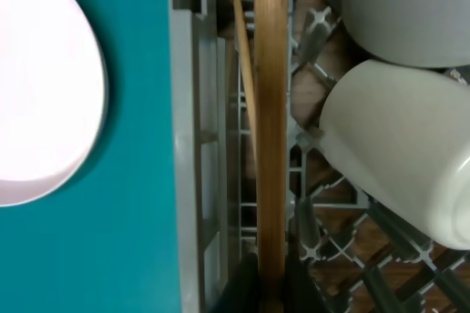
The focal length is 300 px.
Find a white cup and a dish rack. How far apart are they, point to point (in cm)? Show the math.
White cup: pixel (436, 155), depth ≈ 10.3 cm
Dish rack: pixel (345, 274), depth ≈ 22.5 cm
Difference across the image ≈ 8.8 cm
Depth difference = 22.5 - 10.3 = 12.2 cm
Straight-line distance = sqrt(difference across the image^2 + depth difference^2) = sqrt(8.8^2 + 12.2^2) = 15.0 cm
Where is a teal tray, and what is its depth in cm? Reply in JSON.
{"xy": [118, 255], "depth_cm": 24.5}
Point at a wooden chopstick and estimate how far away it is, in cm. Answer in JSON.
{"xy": [270, 136], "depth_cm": 7.1}
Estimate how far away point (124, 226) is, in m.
0.241
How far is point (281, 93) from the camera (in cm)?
6.9
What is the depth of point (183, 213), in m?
0.132
